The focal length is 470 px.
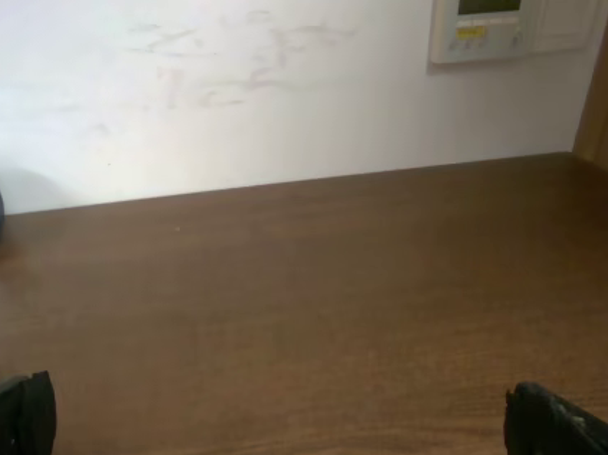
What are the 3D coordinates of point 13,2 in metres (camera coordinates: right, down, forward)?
(-0.308, -0.239, 0.471)

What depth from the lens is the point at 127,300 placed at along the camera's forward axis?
40.8 cm

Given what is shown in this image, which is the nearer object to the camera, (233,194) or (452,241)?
(452,241)

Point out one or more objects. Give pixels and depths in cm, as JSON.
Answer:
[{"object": "table", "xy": [279, 425], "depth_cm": 29.1}]

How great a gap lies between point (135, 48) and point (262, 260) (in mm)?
286

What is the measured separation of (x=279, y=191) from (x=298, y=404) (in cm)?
34.8

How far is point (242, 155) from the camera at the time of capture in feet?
1.996

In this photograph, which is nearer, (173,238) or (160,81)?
(173,238)

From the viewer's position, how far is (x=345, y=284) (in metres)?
0.428

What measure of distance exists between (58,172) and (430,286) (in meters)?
0.459

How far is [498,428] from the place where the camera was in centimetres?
29.1

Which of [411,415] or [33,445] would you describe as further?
[411,415]

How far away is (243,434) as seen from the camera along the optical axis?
286mm

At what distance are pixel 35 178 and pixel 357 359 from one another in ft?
1.517

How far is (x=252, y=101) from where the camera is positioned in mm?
578

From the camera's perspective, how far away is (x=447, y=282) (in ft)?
1.411

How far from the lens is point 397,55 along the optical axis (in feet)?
1.952

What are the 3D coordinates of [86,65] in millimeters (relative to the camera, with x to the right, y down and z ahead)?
(-248, -186, 516)
